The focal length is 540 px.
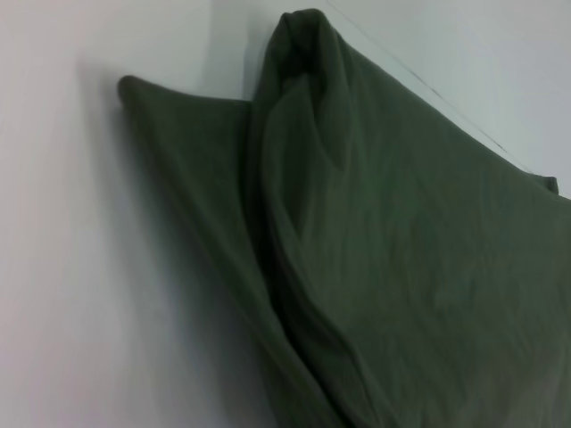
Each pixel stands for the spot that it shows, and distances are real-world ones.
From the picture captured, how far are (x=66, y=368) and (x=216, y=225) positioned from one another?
8.0 centimetres

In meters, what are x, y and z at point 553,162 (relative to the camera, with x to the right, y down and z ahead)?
(0.318, -0.063, 0.637)

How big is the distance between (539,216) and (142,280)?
422 mm

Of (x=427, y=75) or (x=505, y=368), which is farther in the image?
(x=427, y=75)

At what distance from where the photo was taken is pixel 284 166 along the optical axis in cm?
26.0

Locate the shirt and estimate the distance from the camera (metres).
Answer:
(419, 268), 0.340 metres

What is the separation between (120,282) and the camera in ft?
0.630

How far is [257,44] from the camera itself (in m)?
0.291

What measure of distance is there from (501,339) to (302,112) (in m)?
0.229

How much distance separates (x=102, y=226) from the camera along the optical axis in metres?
0.193

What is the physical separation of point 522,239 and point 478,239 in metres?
0.083

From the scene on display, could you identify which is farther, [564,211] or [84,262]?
[564,211]

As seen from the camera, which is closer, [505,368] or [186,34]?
[186,34]

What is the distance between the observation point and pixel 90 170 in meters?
0.197

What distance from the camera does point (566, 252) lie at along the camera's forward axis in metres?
0.524

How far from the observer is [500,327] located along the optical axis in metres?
0.391

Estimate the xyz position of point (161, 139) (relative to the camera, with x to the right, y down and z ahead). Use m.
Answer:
(-0.047, -0.031, 0.219)

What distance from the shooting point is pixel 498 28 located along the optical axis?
0.629 metres
